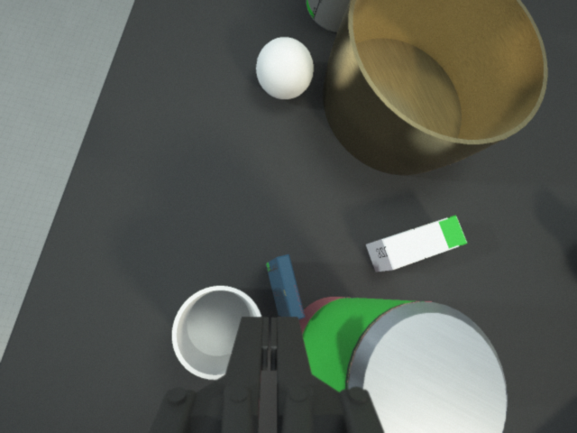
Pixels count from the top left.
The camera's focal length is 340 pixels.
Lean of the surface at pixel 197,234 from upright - 90°
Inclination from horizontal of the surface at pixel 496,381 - 0°
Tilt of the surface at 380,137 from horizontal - 87°
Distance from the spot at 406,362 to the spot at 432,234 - 137 mm
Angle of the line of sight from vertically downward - 16°
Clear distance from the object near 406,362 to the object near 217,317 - 26 mm
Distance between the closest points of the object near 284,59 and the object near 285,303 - 120 mm
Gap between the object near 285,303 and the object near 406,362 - 7 mm
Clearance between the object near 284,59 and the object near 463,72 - 10 mm
